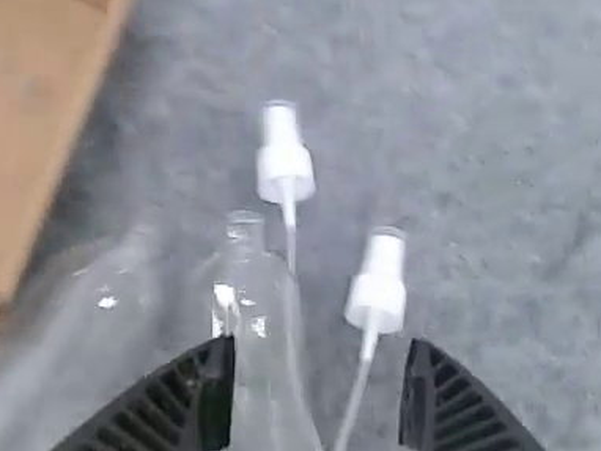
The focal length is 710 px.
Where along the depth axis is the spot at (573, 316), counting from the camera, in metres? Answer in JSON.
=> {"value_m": 0.33}
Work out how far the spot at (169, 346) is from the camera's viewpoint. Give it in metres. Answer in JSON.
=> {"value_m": 0.25}
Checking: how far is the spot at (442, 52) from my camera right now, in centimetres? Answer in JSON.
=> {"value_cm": 37}
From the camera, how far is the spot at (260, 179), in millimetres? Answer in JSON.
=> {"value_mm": 289}
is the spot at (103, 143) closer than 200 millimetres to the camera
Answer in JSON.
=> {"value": false}
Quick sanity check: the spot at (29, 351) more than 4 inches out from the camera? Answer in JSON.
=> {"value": true}
